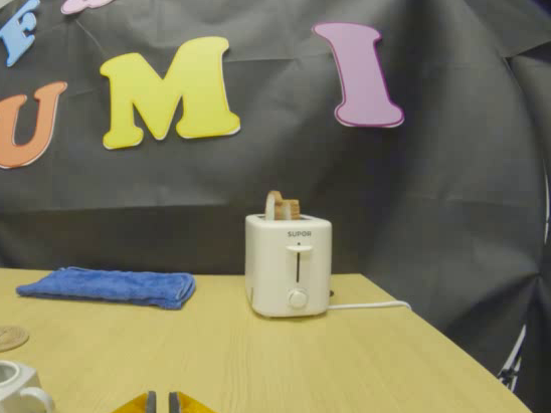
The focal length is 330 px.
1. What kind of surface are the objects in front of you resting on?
They are resting on a light wood-coloured tabletop.
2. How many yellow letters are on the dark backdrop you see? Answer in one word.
One
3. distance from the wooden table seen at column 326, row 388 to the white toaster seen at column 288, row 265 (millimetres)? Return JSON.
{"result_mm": 221}
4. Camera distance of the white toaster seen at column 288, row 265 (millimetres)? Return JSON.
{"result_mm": 465}
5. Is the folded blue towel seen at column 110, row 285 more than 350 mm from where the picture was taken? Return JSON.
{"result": true}
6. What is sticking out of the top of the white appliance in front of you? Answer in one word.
Bread
